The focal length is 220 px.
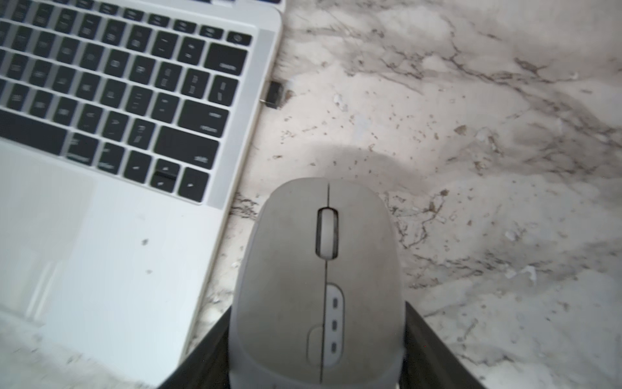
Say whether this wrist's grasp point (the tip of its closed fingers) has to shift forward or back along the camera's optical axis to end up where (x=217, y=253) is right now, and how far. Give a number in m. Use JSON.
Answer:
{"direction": "forward", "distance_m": 0.034}

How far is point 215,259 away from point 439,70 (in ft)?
0.55

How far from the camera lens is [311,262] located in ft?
0.23

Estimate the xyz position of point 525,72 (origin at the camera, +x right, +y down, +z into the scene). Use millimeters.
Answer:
(123, -65, 125)

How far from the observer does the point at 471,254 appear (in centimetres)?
11.8

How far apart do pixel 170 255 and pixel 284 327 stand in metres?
0.09

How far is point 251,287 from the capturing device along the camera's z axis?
0.07 metres

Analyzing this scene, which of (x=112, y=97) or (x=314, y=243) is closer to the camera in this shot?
(x=314, y=243)

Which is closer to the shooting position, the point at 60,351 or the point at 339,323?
the point at 339,323

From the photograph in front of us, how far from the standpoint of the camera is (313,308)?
6.5 centimetres

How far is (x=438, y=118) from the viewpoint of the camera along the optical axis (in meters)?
0.13

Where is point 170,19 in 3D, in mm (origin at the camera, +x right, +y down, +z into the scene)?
(-91, -104, 140)

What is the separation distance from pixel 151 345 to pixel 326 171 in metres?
0.13

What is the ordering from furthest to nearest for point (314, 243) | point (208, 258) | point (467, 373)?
point (208, 258) > point (314, 243) > point (467, 373)

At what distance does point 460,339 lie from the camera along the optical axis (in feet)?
0.38

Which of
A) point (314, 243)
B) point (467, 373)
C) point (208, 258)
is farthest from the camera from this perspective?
point (208, 258)

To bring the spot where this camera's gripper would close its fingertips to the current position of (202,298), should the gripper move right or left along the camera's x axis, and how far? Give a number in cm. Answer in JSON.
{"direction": "left", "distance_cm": 6.5}

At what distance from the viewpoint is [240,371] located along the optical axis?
60 mm

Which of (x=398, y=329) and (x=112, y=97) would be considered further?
(x=112, y=97)

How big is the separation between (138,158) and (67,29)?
10.2cm

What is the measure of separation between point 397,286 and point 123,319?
148 millimetres

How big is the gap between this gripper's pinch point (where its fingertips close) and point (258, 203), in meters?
0.07

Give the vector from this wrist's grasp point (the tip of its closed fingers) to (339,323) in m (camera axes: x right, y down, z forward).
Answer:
(0.007, -0.015, -0.031)

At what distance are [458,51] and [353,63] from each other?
0.06 m

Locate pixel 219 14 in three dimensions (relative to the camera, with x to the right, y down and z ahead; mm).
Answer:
(-59, -105, 137)

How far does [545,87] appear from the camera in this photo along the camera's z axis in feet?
0.41

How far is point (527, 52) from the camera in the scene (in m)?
0.13
